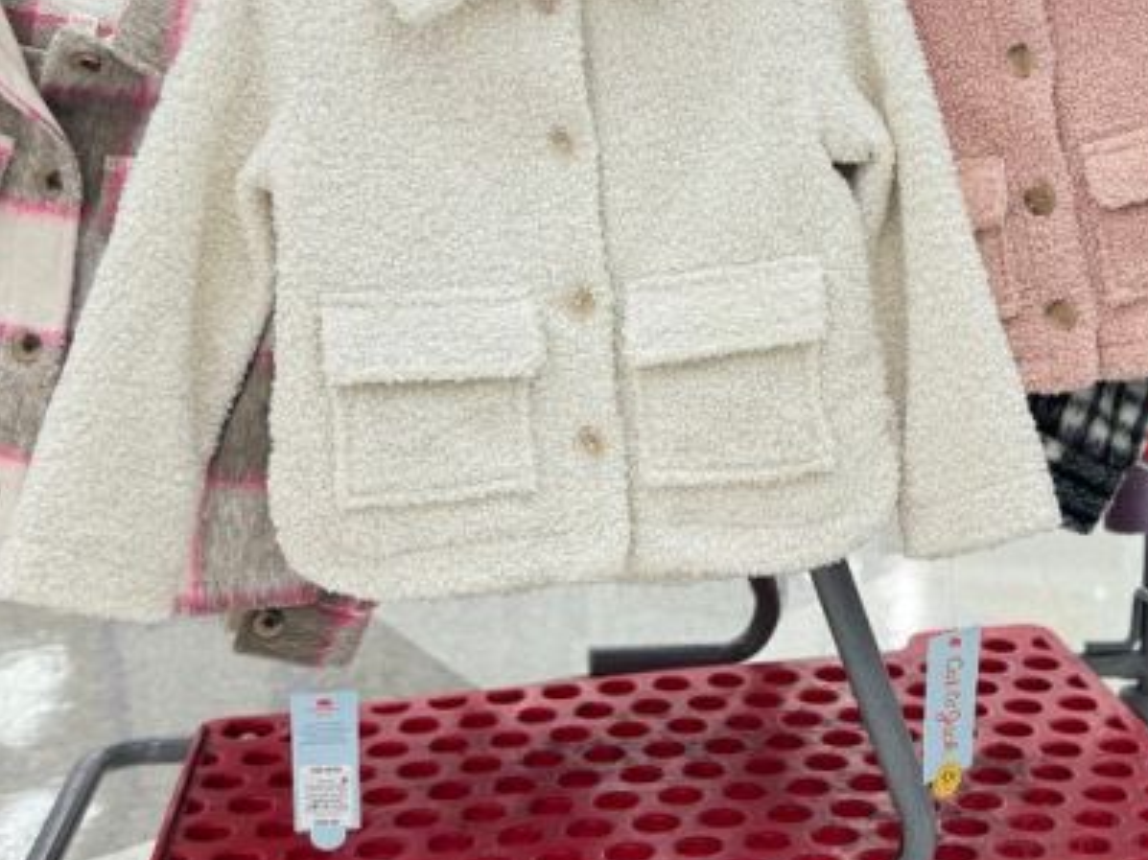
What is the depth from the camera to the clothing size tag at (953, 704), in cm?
127.1
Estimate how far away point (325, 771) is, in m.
1.18
